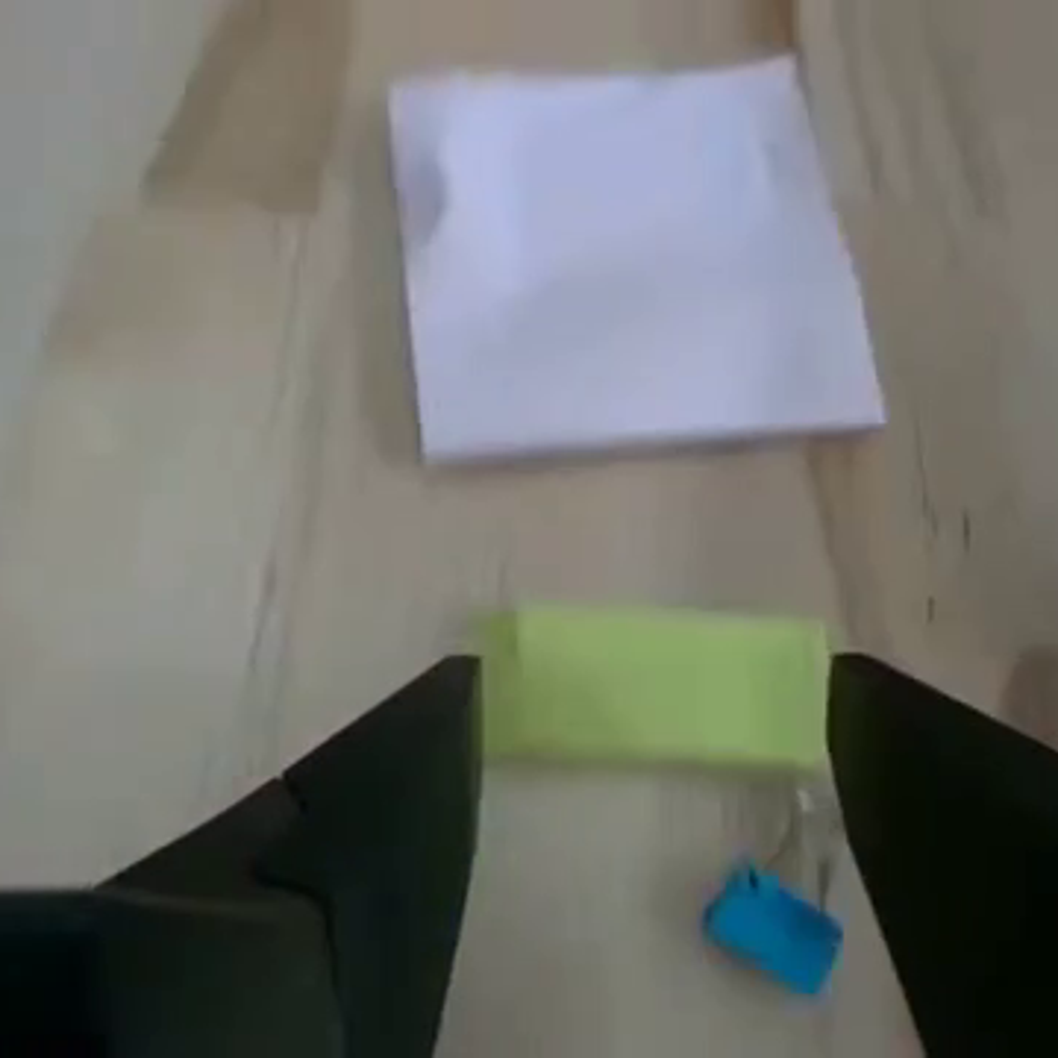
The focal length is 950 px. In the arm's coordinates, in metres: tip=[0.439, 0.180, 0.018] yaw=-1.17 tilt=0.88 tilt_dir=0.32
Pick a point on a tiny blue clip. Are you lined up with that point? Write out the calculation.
Tiny blue clip: at (771, 924)
Where the gripper would land if lowered vertically: (645, 743)
Error right in the picture ≈ 0.014 m
Error up in the picture ≈ -0.022 m
Picture right, in the arm's axes = (cos(yaw), sin(yaw)) = (cos(-1.17), sin(-1.17)) = (0.390, -0.921)
Picture up, in the arm's axes = (-sin(yaw), cos(yaw)) = (0.921, 0.390)
Move = error right · picture right + error up · picture up = 0.014 · (0.390, -0.921) + (-0.022) · (0.921, 0.390) = (-0.015, -0.021) m
New position = tip + move = (0.439, 0.180) + (-0.015, -0.021) = (0.424, 0.159) m
Length of the move = √((-0.015)² + (-0.021)²) = 0.026 m
Lined up (within 0.02 m)? 0.026 ≥ 0.02, so no
